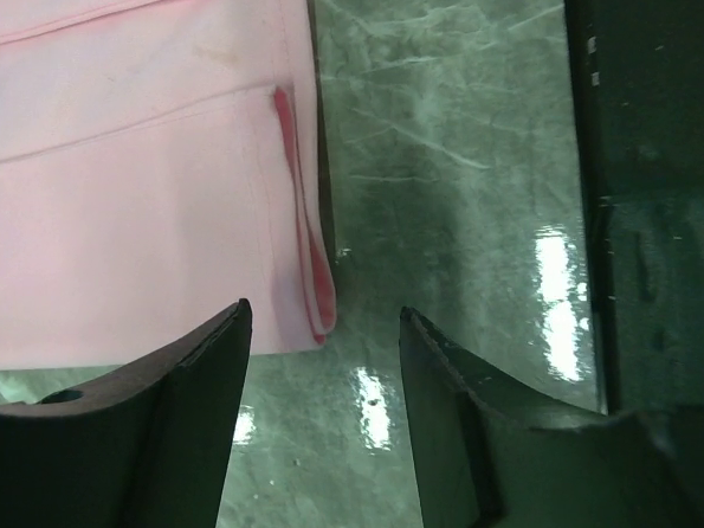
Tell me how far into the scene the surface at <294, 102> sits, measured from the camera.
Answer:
176 millimetres
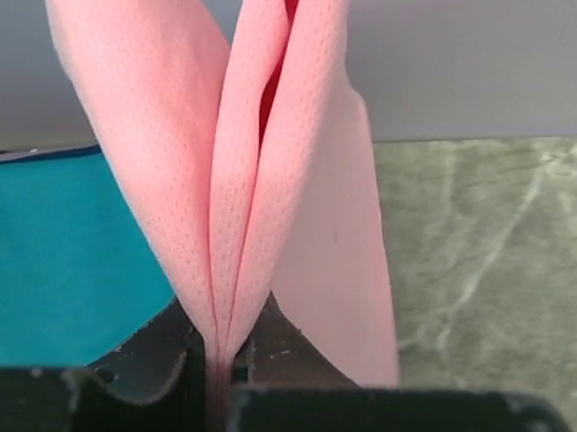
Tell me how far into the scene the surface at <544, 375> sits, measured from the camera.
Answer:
403 millimetres
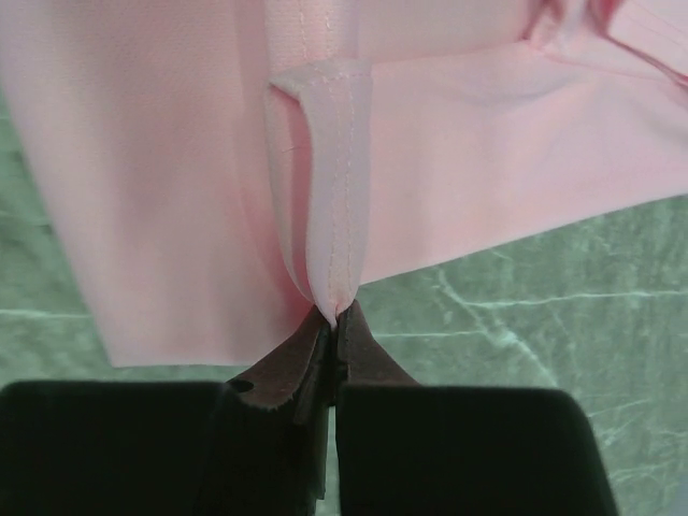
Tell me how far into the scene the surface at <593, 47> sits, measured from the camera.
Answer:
206 millimetres
